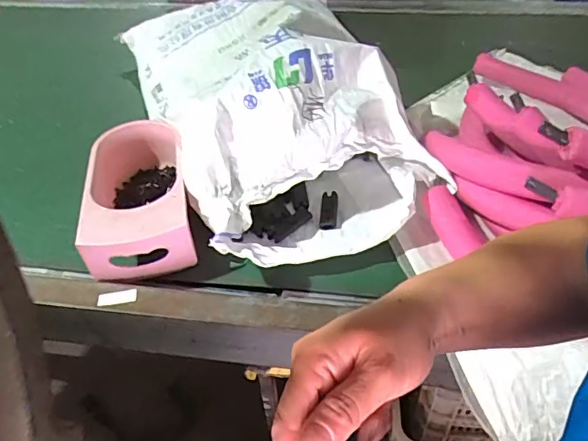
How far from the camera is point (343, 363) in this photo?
0.880 ft

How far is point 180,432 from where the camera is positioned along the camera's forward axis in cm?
163.4

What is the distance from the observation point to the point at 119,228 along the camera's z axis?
68.9cm

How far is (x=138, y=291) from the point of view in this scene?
69.3cm

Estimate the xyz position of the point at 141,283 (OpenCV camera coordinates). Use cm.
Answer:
(-22.5, 9.3, 72.8)

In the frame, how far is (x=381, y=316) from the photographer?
288 millimetres

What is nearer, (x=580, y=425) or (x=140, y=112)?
(x=580, y=425)

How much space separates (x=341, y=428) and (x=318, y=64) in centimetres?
66.0

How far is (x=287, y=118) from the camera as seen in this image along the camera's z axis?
732 millimetres

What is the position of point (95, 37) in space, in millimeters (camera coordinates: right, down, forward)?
(-597, -552, 1491)

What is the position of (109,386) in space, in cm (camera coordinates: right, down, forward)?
(-57.5, 51.7, 154.0)

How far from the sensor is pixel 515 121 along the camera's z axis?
0.751 m

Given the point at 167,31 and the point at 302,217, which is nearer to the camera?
the point at 302,217

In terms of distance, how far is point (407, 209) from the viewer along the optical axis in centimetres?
72.6

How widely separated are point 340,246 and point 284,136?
180 mm

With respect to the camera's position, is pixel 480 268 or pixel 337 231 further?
pixel 337 231

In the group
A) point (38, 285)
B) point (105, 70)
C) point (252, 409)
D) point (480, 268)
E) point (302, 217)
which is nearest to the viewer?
point (480, 268)

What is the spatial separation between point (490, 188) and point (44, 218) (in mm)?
730

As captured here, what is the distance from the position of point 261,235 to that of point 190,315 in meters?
0.178

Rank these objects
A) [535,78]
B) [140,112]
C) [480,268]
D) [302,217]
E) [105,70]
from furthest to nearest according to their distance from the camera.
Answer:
[105,70] > [535,78] > [140,112] > [302,217] > [480,268]

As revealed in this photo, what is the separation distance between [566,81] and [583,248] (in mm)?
841

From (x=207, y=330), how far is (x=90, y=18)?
124.2cm

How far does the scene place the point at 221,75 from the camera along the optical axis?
94.6cm
